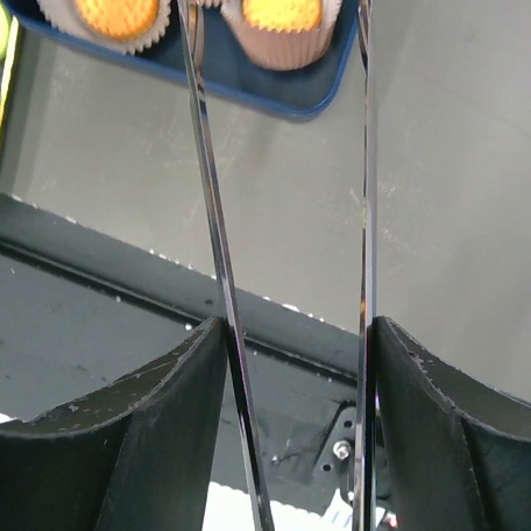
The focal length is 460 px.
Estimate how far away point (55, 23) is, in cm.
25.7
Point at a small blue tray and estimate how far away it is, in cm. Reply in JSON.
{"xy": [297, 93], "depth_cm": 29.9}
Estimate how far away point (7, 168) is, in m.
0.299
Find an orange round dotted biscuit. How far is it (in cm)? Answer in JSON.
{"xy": [119, 11], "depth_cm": 26.6}
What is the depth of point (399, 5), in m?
0.293
